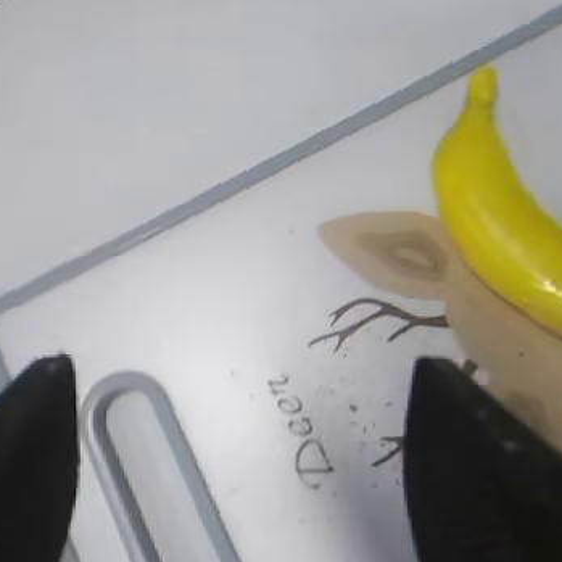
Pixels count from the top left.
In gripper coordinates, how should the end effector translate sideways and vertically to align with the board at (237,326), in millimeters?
Right 2 mm, then down 97 mm
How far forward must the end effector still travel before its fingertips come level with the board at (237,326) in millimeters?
About 203 mm
